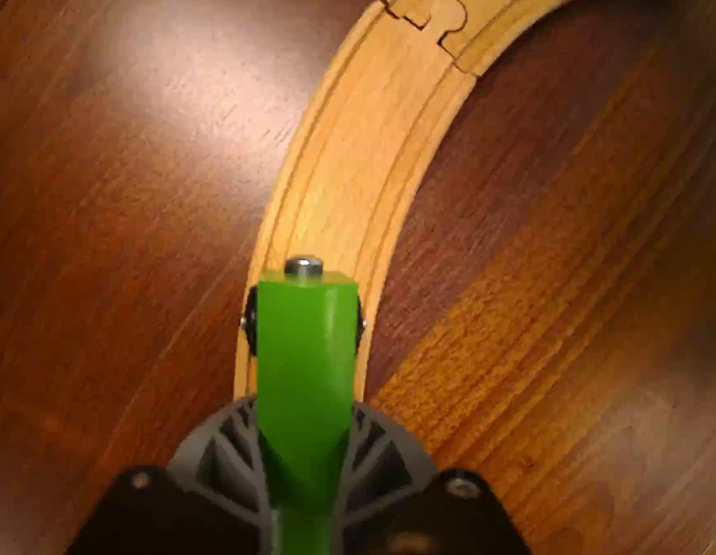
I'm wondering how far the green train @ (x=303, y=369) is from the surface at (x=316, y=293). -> ~1.9 cm
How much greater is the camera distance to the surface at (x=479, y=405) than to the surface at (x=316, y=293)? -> ~5.1 cm
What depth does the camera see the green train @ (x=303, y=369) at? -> ~9.5 cm
